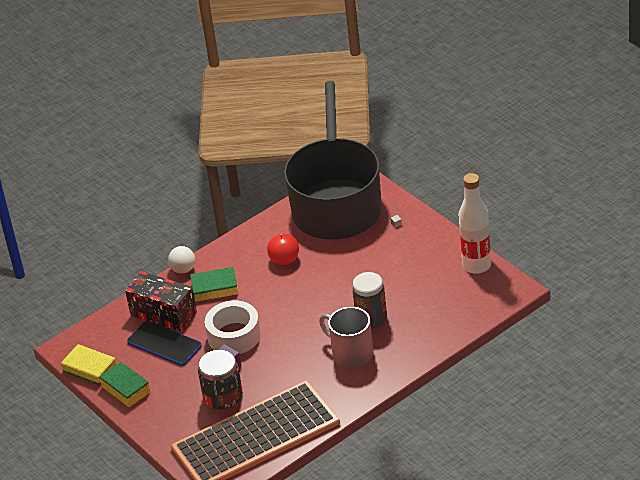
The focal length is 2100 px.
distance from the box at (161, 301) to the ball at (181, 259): 15 centimetres
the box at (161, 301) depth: 423 centimetres
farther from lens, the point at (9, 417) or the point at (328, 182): The point at (9, 417)
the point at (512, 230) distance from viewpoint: 571 centimetres
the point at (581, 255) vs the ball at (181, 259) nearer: The ball at (181, 259)
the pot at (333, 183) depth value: 455 centimetres
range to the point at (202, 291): 430 centimetres
